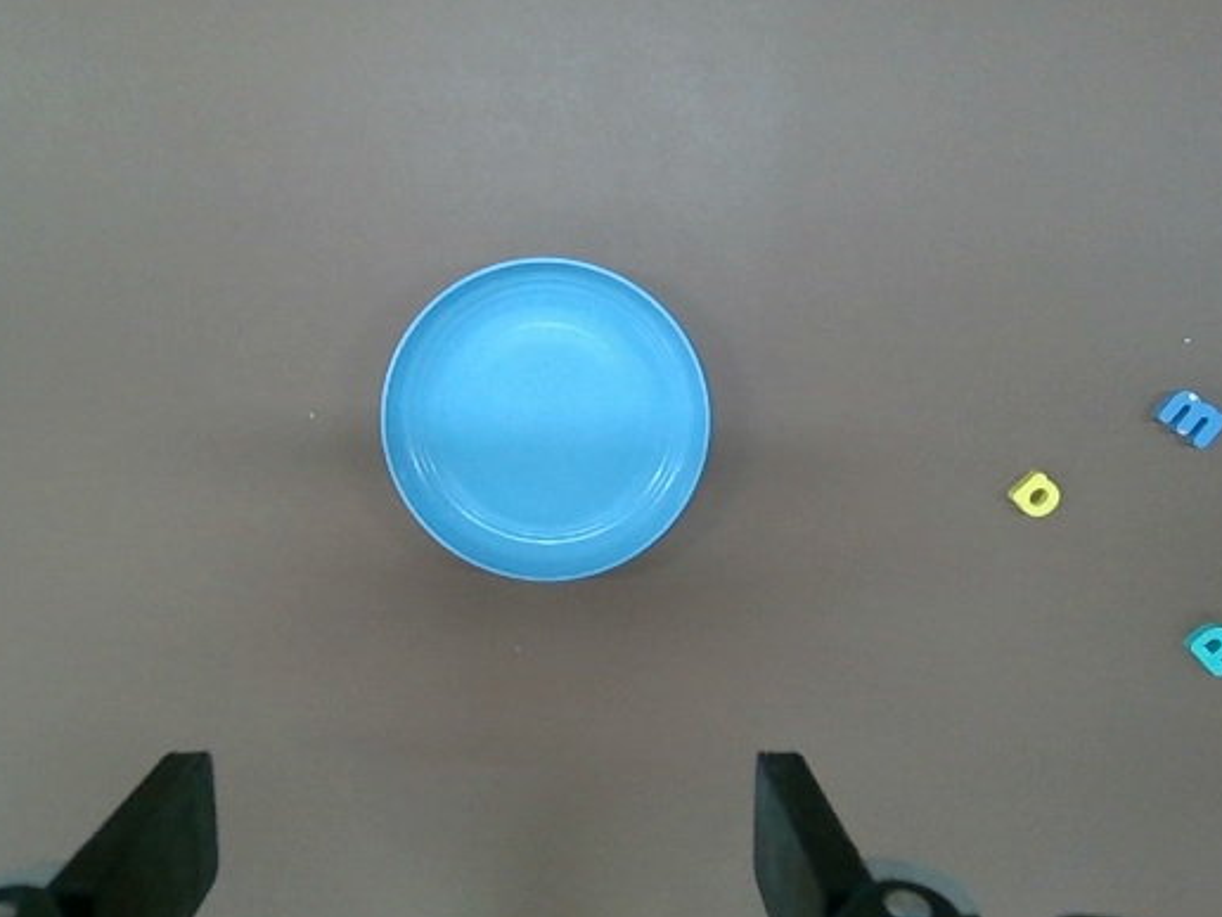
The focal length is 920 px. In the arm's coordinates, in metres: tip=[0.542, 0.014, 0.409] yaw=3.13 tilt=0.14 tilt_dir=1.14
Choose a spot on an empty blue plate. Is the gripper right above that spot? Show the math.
Empty blue plate: pixel (543, 422)
Going straight down, the gripper lands at: (566, 380)
Offset right in the image ≈ -0.015 m
Offset up in the image ≈ -0.025 m
Image right, in the arm's axes = (cos(yaw), sin(yaw)) = (cos(3.13), sin(3.13)) = (-1.000, 0.012)
Image up, in the arm's axes = (-sin(yaw), cos(yaw)) = (-0.012, -1.000)
Move = offset right · image right + offset up · image up = -0.015 · (-1.000, 0.012) + (-0.025) · (-0.012, -1.000) = (0.015, 0.025) m
Goal = tip + move = (0.542, 0.014) + (0.015, 0.025) = (0.557, 0.039) m
Distance to move = √(0.015² + 0.025²) = 0.029 m
Lined up (within 0.02 m)? 0.029 ≥ 0.02, so no
